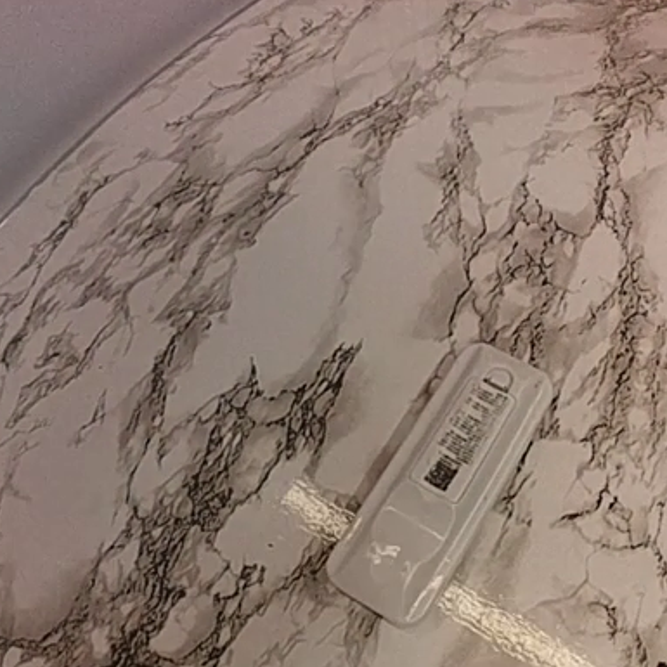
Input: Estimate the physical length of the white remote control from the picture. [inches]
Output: Looks like 5.1 inches.
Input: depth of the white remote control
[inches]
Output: I'd say 9.4 inches.
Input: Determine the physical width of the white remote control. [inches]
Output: Around 1.9 inches, I'd say.
